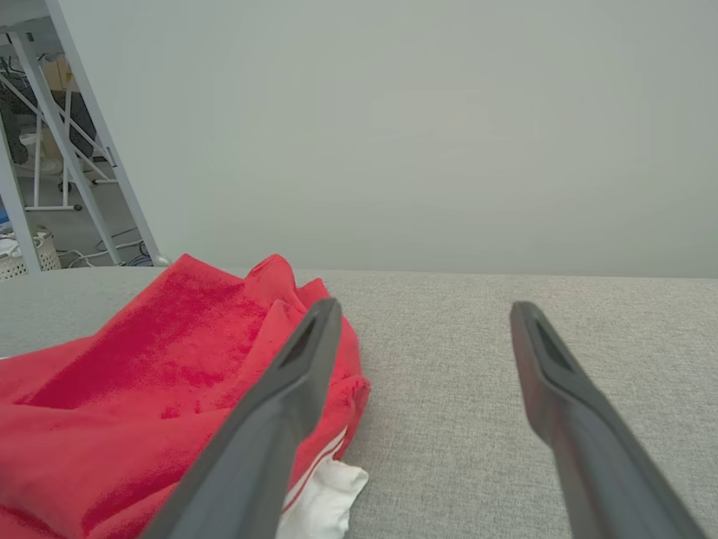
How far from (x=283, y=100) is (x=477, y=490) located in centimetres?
57.9

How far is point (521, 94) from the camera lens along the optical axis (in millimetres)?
517

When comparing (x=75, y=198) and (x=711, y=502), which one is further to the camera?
(x=75, y=198)

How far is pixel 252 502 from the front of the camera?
0.065 meters

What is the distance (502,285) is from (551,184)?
24.6 centimetres

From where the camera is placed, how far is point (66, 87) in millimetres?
2245

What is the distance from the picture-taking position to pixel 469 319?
33.5 centimetres

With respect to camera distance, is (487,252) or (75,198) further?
(75,198)

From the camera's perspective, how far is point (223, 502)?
6.3 centimetres

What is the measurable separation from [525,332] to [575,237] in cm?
56.8

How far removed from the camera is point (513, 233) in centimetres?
61.1

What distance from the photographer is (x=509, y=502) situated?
0.645ft

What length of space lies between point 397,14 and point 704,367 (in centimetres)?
49.9

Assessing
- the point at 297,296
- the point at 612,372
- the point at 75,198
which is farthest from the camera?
the point at 75,198

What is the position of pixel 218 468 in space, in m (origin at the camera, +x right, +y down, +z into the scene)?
(-0.021, 0.030, 0.067)

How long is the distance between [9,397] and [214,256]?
59.7cm

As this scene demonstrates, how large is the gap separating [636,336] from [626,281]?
0.327ft

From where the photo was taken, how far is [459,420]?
0.802 feet

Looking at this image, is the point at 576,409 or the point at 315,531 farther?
the point at 315,531

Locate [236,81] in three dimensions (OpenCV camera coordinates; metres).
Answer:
(-0.177, -0.274, 0.641)

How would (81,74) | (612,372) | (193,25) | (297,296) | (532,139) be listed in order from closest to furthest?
1. (612,372)
2. (297,296)
3. (532,139)
4. (193,25)
5. (81,74)

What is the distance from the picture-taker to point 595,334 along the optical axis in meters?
0.294

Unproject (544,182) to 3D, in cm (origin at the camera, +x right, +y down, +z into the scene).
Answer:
(25.4, -11.9, 56.1)
